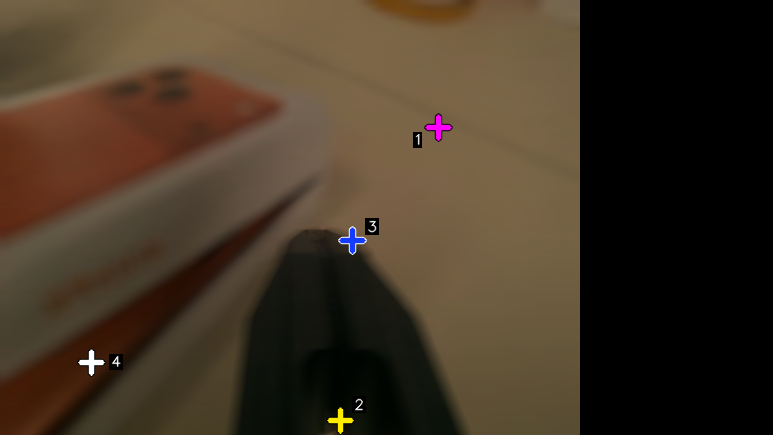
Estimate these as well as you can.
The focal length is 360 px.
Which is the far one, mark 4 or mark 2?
mark 4

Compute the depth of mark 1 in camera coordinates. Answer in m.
about 0.204 metres

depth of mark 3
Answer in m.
about 0.084 metres

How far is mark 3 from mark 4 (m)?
about 0.071 metres

